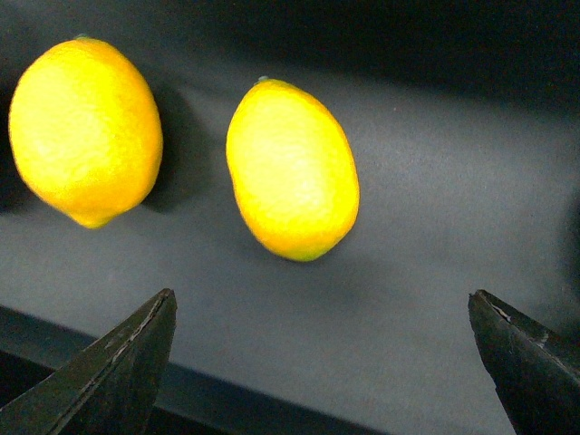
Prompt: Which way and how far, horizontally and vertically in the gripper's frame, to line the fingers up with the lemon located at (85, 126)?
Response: left: 9.7 centimetres and up: 2.8 centimetres

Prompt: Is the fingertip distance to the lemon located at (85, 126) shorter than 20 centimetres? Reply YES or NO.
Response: YES

